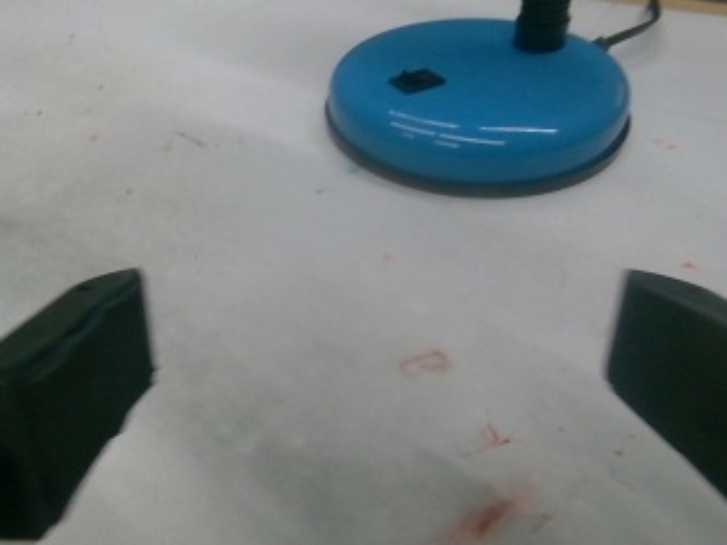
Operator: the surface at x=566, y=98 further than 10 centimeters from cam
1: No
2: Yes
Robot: 2
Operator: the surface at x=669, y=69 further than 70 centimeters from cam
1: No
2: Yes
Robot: 1
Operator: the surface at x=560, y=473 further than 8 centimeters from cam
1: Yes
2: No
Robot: 1
